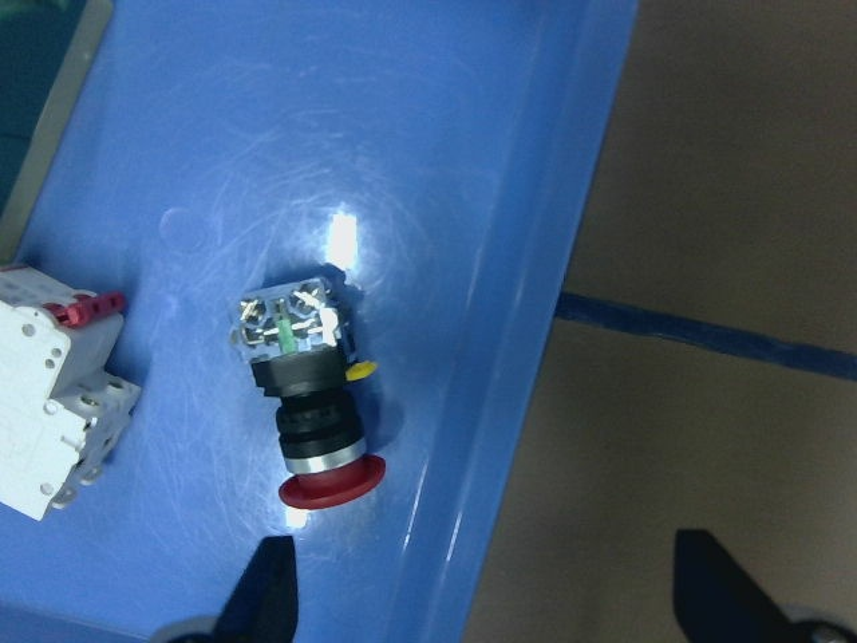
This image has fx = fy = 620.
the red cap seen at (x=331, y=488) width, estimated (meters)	0.011
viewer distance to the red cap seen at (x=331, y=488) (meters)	0.201
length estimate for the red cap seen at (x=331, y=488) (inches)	1.4
